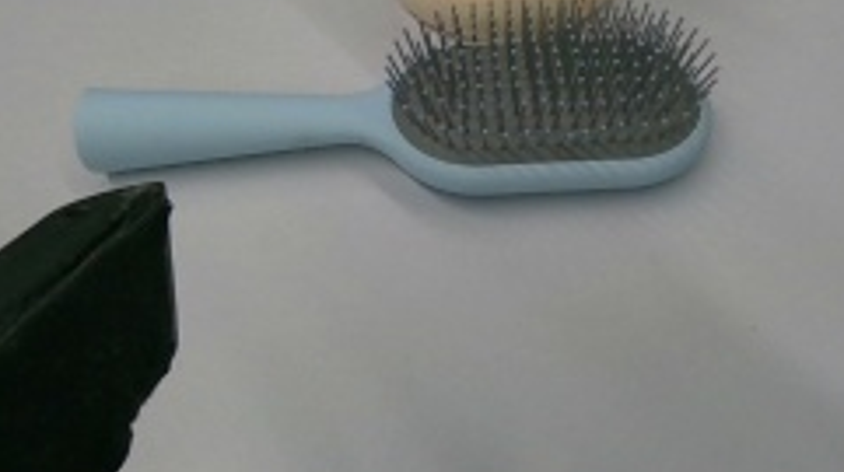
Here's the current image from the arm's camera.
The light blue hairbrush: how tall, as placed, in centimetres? As it sits, the light blue hairbrush is 2.5 cm tall.
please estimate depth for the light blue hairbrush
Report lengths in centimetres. The camera sees the light blue hairbrush at a depth of 26.1 cm.
